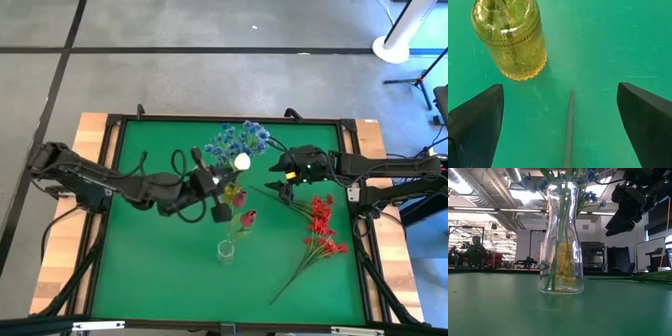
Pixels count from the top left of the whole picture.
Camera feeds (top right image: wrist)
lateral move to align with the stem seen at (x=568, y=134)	right by 2 cm
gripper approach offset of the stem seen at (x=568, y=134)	9 cm
